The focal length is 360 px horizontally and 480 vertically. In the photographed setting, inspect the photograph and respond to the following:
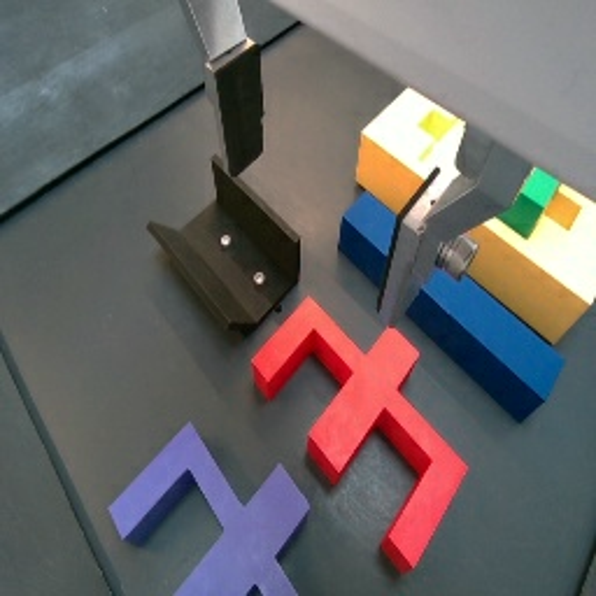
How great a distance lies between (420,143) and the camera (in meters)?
0.365

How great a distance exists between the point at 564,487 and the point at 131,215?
0.436 m

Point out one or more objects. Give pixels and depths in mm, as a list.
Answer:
- dark floor [96, 352]: 321 mm
- board [559, 268]: 297 mm

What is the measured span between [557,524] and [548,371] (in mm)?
84

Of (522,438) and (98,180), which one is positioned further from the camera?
(98,180)

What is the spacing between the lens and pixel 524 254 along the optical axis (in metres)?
0.304

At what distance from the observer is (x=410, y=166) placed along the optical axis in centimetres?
35.0

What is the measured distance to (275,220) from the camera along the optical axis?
1.065 feet

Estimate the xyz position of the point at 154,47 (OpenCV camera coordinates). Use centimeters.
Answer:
(-17.4, -23.9, 45.8)

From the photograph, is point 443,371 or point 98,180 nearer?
point 443,371

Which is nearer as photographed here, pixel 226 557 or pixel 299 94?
pixel 226 557

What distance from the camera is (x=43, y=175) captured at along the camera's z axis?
0.404 meters

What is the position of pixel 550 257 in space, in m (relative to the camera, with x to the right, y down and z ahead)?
(0.218, -0.025, 0.302)

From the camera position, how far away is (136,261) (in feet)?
1.196

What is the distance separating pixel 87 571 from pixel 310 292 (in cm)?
23.6

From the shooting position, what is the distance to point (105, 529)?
0.854ft

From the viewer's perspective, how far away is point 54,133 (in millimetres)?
415

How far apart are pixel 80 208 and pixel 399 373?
35.5 cm
